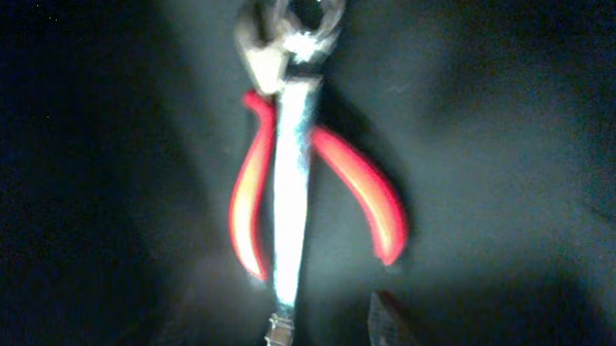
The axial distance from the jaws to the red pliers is 4.8 centimeters.
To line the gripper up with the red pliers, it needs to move 2.5 centimeters right.
